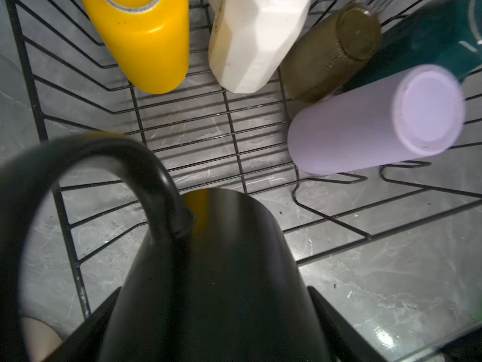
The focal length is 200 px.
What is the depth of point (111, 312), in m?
0.07
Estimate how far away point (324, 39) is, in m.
0.19
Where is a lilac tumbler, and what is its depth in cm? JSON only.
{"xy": [397, 119], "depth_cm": 13.9}
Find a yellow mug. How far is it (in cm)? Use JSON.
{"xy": [142, 28], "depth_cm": 14.8}
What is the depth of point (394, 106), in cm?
13.9
